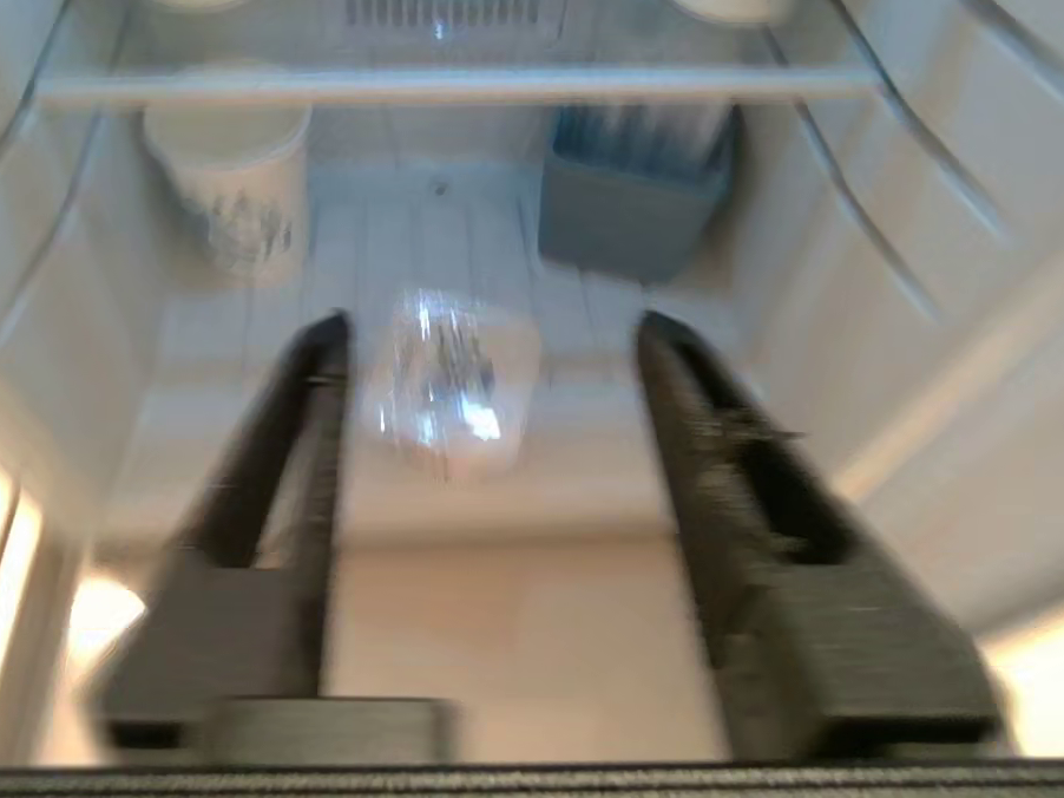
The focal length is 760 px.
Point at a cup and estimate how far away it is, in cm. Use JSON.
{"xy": [447, 380], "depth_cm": 30.4}
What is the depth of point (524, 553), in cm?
38.0
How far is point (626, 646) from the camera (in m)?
0.359
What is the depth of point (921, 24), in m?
0.239
